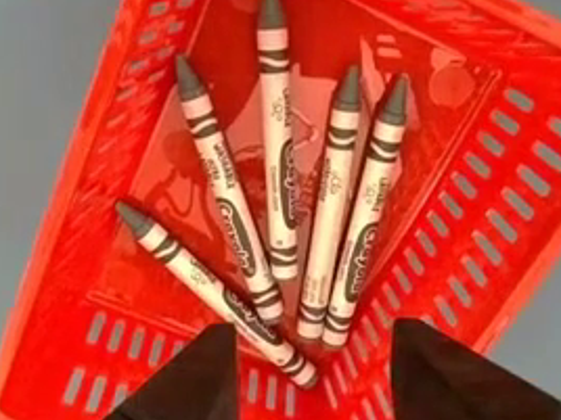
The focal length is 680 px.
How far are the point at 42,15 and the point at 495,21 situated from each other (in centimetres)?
12.2

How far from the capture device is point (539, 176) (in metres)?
0.172

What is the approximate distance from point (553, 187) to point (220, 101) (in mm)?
94

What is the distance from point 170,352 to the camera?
22.2cm

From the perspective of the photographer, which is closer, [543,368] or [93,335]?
[93,335]

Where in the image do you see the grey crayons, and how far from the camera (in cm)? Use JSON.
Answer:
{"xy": [281, 187], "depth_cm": 20.5}

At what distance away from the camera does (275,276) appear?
0.712 ft

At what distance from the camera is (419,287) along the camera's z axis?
7.96 inches

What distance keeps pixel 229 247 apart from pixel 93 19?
8.0 centimetres

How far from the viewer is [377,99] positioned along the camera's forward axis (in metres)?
0.200

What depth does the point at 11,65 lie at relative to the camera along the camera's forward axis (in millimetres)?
197

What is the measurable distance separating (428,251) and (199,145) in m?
0.075

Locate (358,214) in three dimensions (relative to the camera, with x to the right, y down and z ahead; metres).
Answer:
(0.024, 0.002, 0.209)

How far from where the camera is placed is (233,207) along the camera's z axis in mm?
206

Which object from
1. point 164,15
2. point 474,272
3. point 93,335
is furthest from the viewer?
point 93,335

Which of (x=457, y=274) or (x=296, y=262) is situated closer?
(x=457, y=274)

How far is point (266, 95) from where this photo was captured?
19.5 centimetres

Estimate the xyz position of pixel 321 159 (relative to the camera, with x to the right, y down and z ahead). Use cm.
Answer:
(1.2, -1.5, 20.8)
